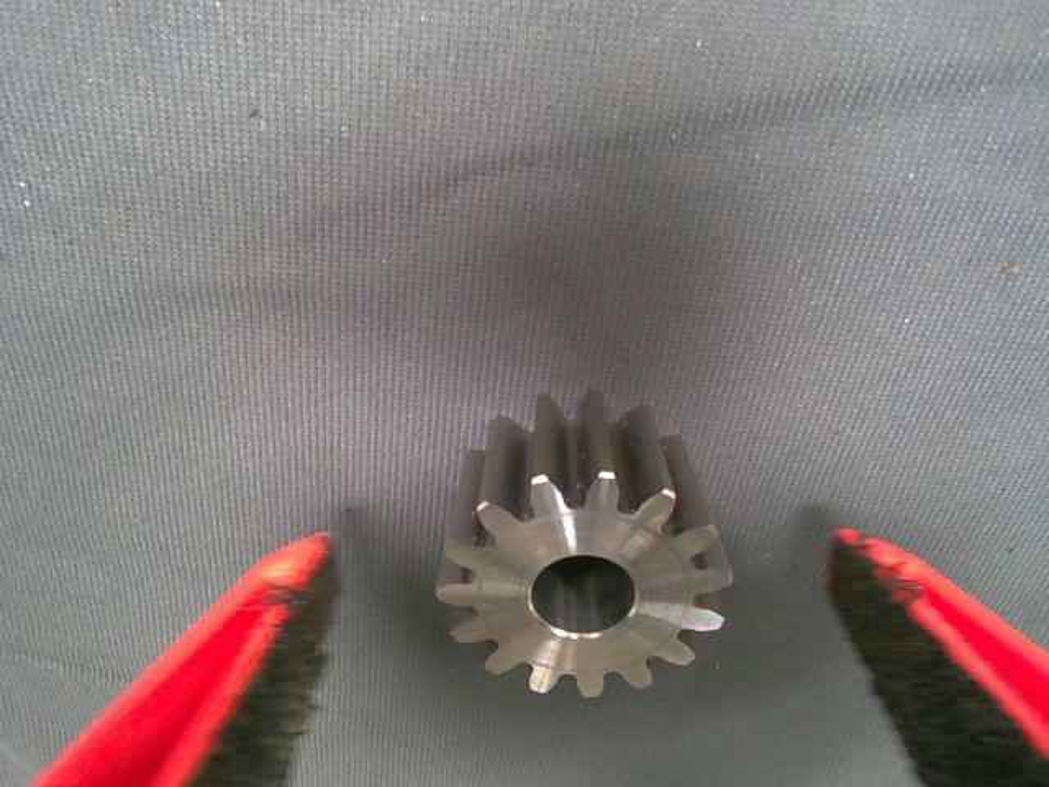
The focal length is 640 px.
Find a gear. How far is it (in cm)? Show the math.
Position in the image: (584, 550)
Endpoints: (444, 601), (702, 497)
Apparent size = √((702 - 444)² + (601 - 497)²) = 278 px
True size ≈ 4.0 cm
Distance = focal length · true size / apparent size = 640 · 4.0 / 278 = 9.2 cm
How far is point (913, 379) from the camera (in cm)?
10.2
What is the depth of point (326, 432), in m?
0.108
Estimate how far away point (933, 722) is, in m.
0.071
